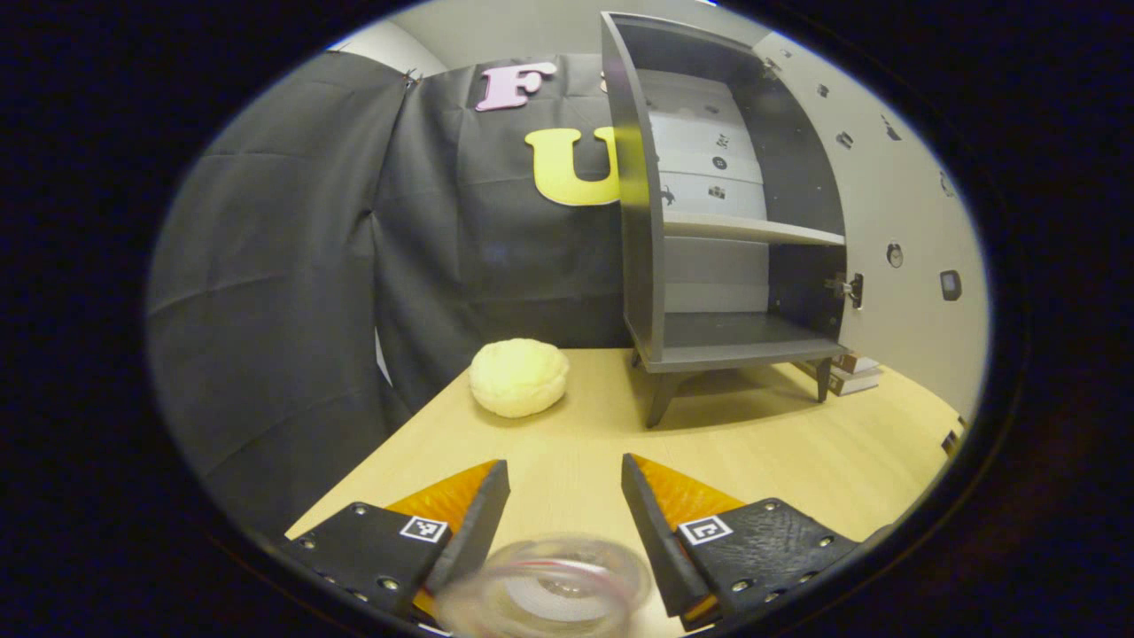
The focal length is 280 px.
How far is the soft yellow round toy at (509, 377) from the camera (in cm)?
52.5
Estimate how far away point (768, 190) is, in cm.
52.0
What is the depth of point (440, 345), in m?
0.88
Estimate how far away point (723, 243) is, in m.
0.60
